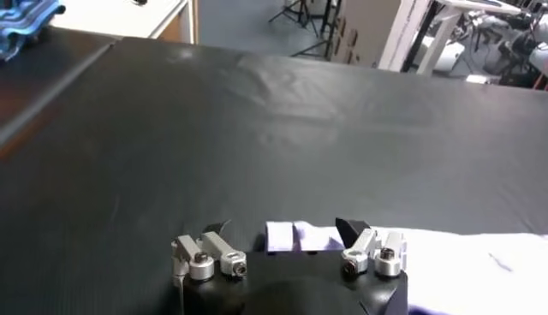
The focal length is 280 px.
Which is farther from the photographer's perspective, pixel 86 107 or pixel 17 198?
pixel 86 107

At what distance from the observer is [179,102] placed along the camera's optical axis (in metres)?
0.372

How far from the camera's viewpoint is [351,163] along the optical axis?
1.079 ft

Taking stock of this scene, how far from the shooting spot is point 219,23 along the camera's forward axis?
2.861m

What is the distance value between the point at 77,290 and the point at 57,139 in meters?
0.177

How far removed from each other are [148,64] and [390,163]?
1.247 ft

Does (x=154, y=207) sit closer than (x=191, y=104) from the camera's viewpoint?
Yes

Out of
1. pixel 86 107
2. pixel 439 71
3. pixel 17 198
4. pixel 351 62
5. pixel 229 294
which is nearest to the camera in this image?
pixel 229 294

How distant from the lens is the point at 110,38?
0.482m

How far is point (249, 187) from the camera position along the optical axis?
0.928ft

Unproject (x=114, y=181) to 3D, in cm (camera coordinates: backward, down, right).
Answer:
(-26.6, 2.1, -15.3)

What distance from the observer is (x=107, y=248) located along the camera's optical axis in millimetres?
217

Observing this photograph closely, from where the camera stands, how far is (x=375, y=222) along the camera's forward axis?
27.2 cm

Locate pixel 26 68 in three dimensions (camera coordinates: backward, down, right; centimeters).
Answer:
(-38.4, -12.3, -34.2)

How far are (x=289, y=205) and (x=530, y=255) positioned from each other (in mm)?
220

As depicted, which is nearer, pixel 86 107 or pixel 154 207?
pixel 154 207

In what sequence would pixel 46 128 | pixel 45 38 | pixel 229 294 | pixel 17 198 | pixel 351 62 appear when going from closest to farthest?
1. pixel 229 294
2. pixel 17 198
3. pixel 46 128
4. pixel 45 38
5. pixel 351 62

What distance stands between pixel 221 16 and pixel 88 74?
299.5 cm

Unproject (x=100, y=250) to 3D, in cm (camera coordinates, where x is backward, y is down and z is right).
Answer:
(-21.5, 7.1, -13.5)

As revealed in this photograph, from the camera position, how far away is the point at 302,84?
1.476 ft

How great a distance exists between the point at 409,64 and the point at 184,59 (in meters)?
2.296

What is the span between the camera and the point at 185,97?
15.11 inches

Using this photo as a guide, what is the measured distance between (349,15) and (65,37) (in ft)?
4.998
